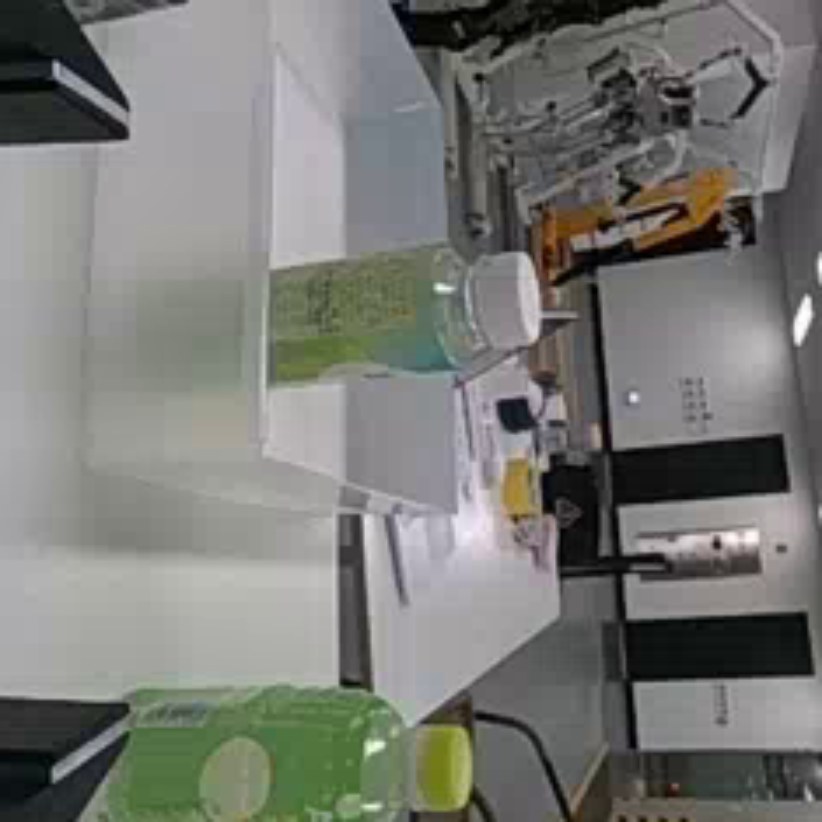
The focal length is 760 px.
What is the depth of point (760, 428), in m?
9.294
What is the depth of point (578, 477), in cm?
195.8
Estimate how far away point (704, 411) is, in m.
9.458
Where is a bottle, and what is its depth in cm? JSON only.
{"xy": [400, 309], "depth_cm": 31.2}
